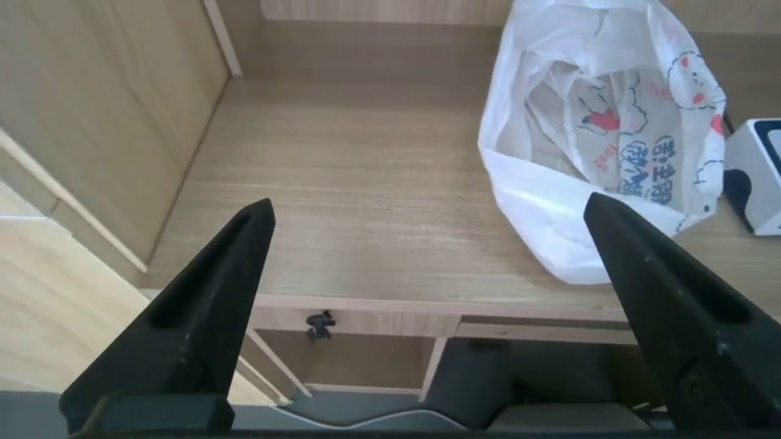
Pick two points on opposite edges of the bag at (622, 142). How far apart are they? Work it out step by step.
Physical span: about 24.4 cm
Endpoints: (478, 142), (724, 142)
Apparent span = 724 - 478 = 246 px
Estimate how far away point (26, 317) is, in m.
0.472
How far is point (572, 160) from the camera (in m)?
0.467
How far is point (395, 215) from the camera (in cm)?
43.2
